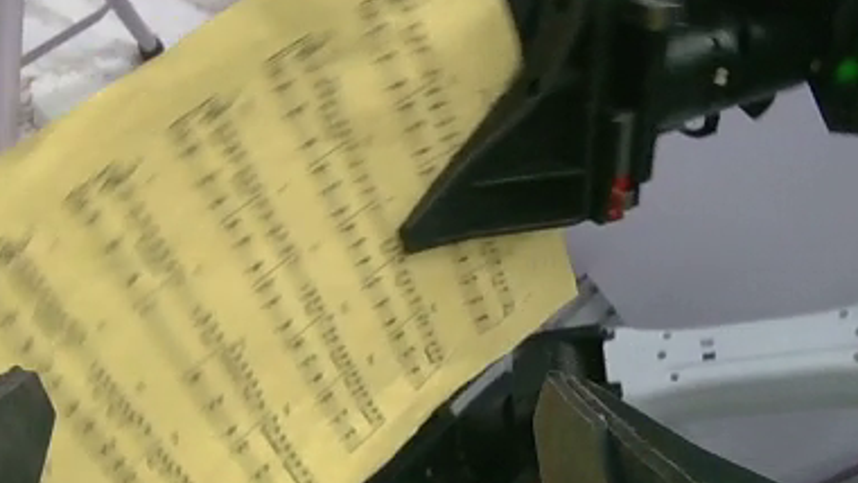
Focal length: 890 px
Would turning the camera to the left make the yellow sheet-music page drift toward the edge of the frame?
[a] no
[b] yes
a
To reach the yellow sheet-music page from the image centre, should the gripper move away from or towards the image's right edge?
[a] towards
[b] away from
b
